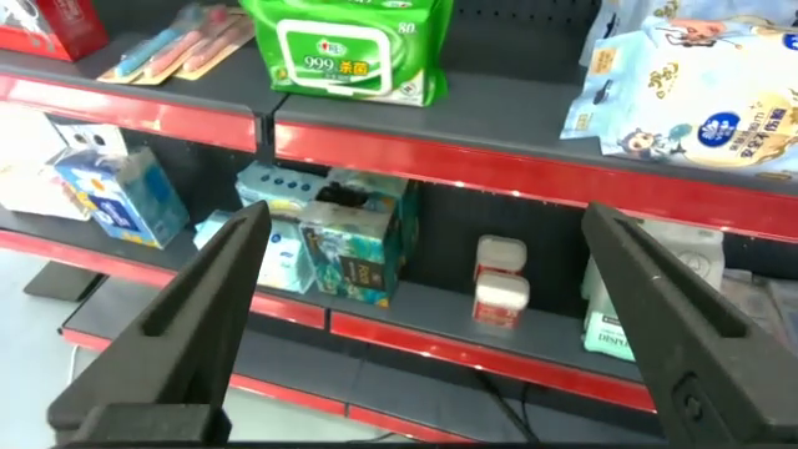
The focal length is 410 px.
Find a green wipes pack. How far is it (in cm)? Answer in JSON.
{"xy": [353, 48], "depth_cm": 38.7}
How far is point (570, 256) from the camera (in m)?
0.771
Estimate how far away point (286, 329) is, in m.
1.025
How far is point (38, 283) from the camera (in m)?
1.271
